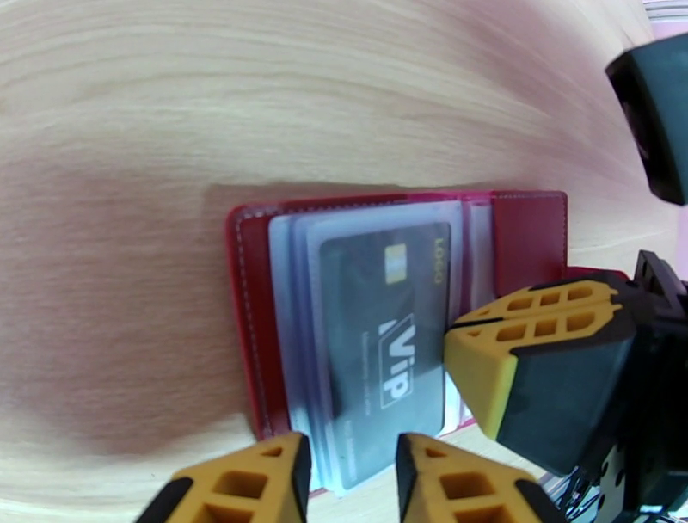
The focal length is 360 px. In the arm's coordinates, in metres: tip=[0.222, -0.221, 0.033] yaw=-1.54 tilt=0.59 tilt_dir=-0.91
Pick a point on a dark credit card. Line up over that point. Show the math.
Dark credit card: pixel (383, 280)
Going straight down, the gripper lands at: (330, 420)
Error right in the picture ≈ 0.018 m
Error up in the picture ≈ 0.042 m
Picture right, in the arm's axes = (cos(yaw), sin(yaw)) = (cos(-1.54), sin(-1.54)) = (0.031, -1.000)
Picture up, in the arm's axes = (-sin(yaw), cos(yaw)) = (1.000, 0.031)
Move = error right × picture right + error up × picture up = 0.018 × (0.031, -1.000) + 0.042 × (1.000, 0.031) = (0.043, -0.017) m
Target = tip + move = (0.222, -0.221) + (0.043, -0.017) = (0.265, -0.238) m
Length of the move = √(0.043² + (-0.017)²) = 0.046 m
Lined up before the move (within 0.02 m)? 0.046 ≥ 0.02, so no
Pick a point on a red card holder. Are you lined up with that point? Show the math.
Red card holder: pixel (529, 218)
Going straight down, the gripper lands at: (330, 420)
Error right in the picture ≈ 0.100 m
Error up in the picture ≈ 0.063 m
Picture right, in the arm's axes = (cos(yaw), sin(yaw)) = (cos(-1.54), sin(-1.54)) = (0.031, -1.000)
Picture up, in the arm's axes = (-sin(yaw), cos(yaw)) = (1.000, 0.031)
Move = error right × picture right + error up × picture up = 0.100 × (0.031, -1.000) + 0.063 × (1.000, 0.031) = (0.066, -0.098) m
Target = tip + move = (0.222, -0.221) + (0.066, -0.098) = (0.288, -0.319) m
Length of the move = √(0.066² + (-0.098)²) = 0.118 m
Lined up (within 0.02 m)? 0.118 ≥ 0.02, so no
